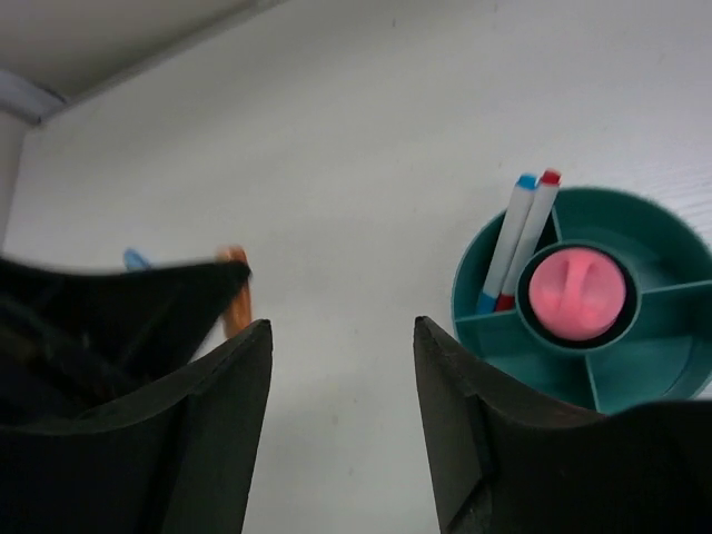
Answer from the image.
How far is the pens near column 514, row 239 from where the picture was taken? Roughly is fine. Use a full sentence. Relative to the camera, the pens near column 514, row 239 sit at a depth of 0.29 metres.
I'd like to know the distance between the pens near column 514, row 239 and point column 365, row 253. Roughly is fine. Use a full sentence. Point column 365, row 253 lies at a distance from the pens near column 514, row 239 of about 0.18 metres.
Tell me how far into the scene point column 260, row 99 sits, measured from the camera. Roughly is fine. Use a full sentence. Looking through the camera, point column 260, row 99 is about 0.55 metres away.
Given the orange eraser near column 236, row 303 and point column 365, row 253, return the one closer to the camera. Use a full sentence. In the depth comparison of the orange eraser near column 236, row 303 and point column 365, row 253, the closer one is the orange eraser near column 236, row 303.
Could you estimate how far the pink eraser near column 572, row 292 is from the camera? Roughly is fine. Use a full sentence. The estimated depth of the pink eraser near column 572, row 292 from the camera is 0.20 metres.
